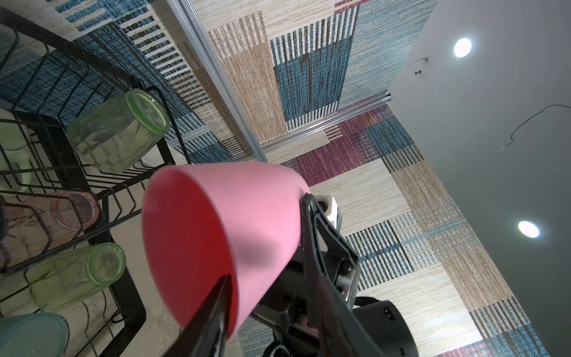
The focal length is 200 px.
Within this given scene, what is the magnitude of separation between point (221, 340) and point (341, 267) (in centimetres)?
10.7

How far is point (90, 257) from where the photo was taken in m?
0.304

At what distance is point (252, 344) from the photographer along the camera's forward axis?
2.206ft

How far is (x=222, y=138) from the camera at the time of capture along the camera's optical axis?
0.723 meters

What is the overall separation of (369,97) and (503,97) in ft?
4.378

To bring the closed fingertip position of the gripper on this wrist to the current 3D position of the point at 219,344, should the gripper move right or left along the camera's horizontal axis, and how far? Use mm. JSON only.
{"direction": "left", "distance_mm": 22}

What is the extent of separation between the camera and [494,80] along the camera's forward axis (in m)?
1.393

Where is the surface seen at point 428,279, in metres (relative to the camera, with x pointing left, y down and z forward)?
(-0.476, 0.310, 0.624)

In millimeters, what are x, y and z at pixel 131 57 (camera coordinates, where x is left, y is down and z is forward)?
(285, -216, 396)

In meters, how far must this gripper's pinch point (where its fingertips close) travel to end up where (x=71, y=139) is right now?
0.311

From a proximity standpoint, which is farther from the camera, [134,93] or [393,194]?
[393,194]

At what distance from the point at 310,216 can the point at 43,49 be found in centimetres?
51.2

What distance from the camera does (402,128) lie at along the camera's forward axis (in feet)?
2.545

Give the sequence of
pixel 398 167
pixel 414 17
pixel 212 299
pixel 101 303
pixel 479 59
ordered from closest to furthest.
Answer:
pixel 212 299 < pixel 101 303 < pixel 414 17 < pixel 398 167 < pixel 479 59

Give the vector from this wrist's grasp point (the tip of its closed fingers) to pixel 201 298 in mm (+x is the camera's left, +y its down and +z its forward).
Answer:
(44, 18, 22)

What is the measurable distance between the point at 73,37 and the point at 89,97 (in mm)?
125

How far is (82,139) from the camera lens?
0.247m

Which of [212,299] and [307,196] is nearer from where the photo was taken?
[212,299]

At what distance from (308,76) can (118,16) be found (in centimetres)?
43.7

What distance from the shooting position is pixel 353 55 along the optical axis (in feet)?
1.847

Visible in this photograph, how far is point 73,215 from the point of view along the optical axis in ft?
0.986

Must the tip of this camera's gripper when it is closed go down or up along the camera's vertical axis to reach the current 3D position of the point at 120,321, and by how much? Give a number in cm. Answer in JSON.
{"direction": "down", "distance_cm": 24.6}

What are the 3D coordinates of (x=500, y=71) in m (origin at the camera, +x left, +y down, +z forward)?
(-1.519, -0.644, 1.345)

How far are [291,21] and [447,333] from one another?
89.1 cm

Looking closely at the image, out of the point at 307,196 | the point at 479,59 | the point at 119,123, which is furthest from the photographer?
the point at 479,59

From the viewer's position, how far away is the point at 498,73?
1362 mm

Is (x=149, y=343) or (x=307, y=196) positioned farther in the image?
(x=149, y=343)
